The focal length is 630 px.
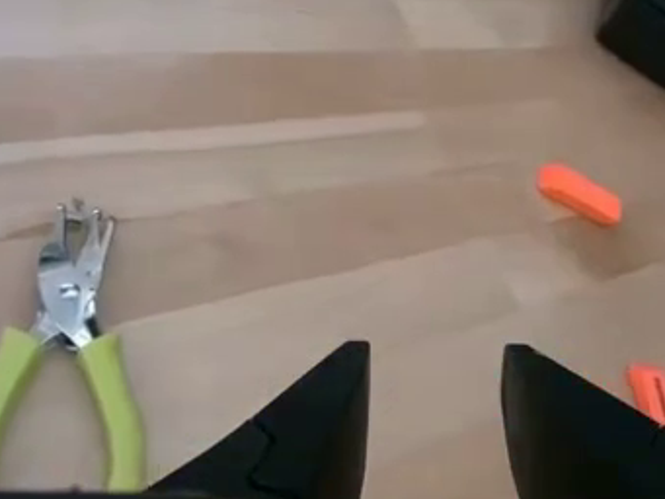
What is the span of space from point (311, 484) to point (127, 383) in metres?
0.210

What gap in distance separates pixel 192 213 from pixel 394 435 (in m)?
0.145

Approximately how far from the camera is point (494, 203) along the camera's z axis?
1.286ft

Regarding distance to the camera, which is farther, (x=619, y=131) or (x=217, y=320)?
(x=619, y=131)

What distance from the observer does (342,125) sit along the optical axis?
0.372m

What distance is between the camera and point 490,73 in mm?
449

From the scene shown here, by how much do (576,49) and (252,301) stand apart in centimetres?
36.7

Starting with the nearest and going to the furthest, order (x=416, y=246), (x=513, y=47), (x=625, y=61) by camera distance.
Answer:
(x=416, y=246) → (x=513, y=47) → (x=625, y=61)

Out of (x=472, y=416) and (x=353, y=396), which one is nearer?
(x=353, y=396)

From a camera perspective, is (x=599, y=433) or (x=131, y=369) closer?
(x=599, y=433)

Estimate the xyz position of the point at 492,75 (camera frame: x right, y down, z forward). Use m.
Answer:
(0.115, -0.125, 0.449)

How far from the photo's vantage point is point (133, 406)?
249 millimetres

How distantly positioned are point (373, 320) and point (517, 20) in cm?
30.4

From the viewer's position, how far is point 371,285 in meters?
0.331

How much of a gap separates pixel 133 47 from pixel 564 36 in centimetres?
34.8

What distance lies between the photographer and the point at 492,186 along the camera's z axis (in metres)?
0.398

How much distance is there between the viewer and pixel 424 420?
0.308 meters

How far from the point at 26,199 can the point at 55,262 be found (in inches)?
1.35

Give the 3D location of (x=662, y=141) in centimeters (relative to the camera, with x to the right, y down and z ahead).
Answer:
(27.0, -8.9, 49.9)

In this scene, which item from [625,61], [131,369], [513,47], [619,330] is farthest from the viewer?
[625,61]

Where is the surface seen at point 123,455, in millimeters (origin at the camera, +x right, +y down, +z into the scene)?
(-77, 76, 238)

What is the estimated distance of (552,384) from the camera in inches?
3.32

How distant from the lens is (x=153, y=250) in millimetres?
295
